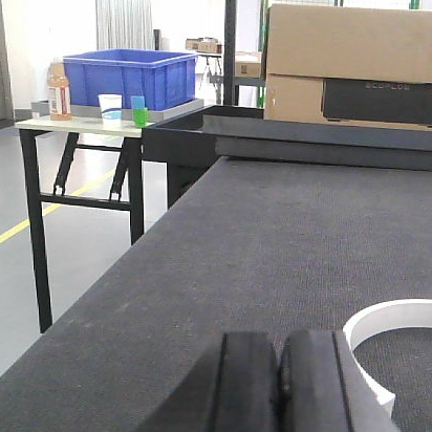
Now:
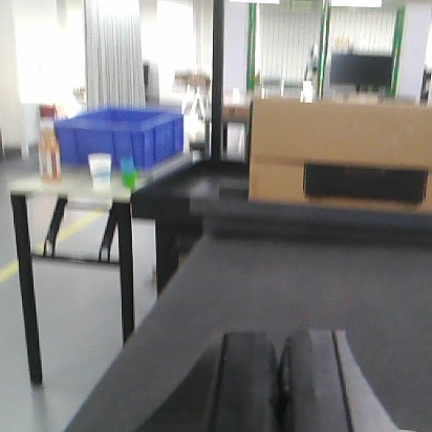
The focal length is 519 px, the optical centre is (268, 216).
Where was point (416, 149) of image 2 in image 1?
out of view
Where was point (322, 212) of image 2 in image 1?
[341, 131]
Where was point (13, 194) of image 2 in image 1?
[21, 130]
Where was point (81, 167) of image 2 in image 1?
[91, 108]
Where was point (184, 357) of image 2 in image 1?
[197, 246]
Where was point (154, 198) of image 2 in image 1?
[165, 135]
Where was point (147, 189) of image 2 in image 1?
[157, 125]
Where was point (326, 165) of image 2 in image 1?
[346, 82]
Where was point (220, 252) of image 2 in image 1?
[234, 170]
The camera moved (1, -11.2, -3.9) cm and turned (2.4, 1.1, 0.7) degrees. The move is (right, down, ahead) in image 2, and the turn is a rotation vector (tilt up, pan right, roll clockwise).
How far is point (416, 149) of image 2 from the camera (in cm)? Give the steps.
Match in image 1: out of view, so can't triangulate
Depth by eye: about 101.8 cm
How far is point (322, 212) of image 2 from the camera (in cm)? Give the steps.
Match in image 1: (341, 131)
Lens distortion: small
With the camera's turn undone = (341, 131) rotated by (-2.4, -1.1, -0.7) degrees = (330, 153)
Disparity in y = 153 - 212 = -59 px
Pixels from centre = 153 - 216 = -63 px
Depth = (focal length * move down - pixels from centre * move ahead) / disparity = (519 * (-11.2) - (-63) * (-3.9)) / (-59) = (-5812.8 - 245.7) / (-59) = -6058.5 / (-59) = 102.7 cm
